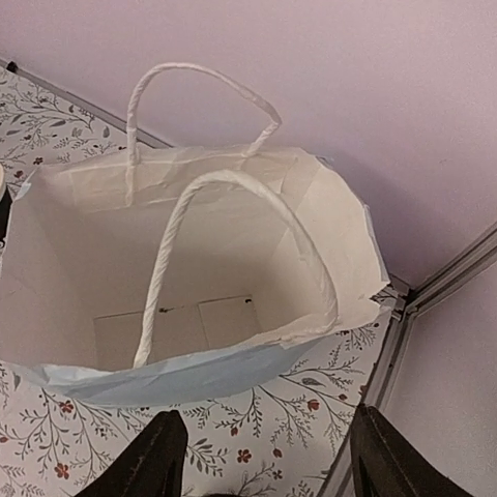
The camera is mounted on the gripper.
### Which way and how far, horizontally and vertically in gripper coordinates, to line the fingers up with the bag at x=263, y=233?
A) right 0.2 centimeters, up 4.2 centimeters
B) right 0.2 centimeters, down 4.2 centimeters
B) right 0.2 centimeters, down 4.2 centimeters

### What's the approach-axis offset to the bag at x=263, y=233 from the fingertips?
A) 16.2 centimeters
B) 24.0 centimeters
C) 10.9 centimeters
B) 24.0 centimeters

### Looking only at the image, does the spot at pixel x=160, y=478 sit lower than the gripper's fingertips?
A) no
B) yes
B) yes

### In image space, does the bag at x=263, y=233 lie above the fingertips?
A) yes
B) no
A) yes

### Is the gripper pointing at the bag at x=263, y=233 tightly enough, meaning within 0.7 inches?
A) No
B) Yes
A) No

